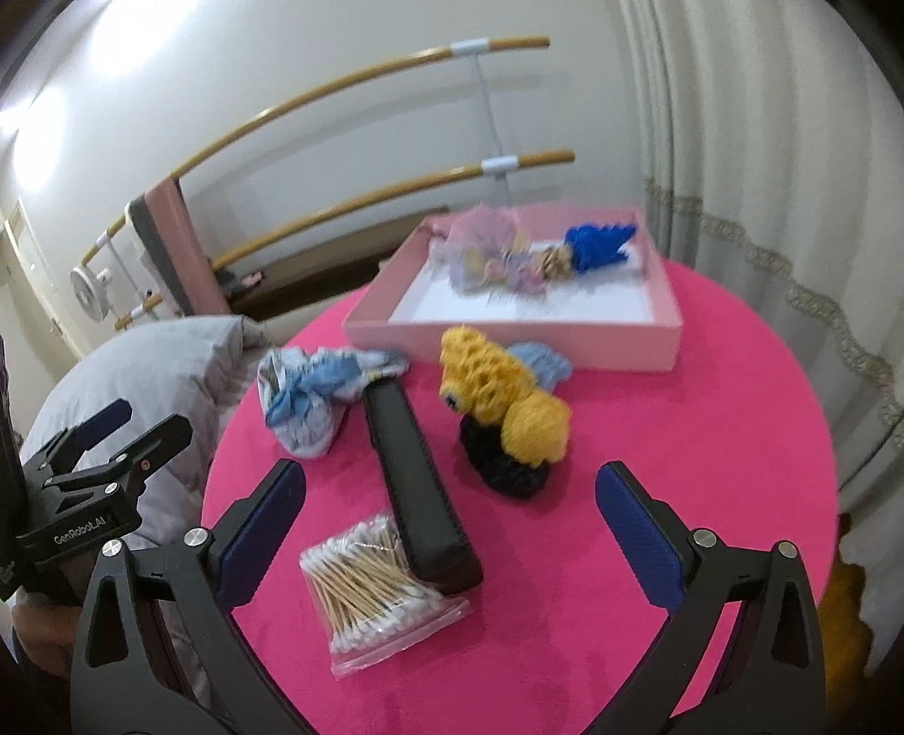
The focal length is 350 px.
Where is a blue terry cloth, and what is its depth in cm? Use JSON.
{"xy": [551, 368], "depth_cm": 24.1}
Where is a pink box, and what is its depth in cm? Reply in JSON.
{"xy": [598, 345], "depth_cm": 24.5}
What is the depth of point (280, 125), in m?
1.12
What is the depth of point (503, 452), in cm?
21.1
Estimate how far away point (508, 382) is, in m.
0.20
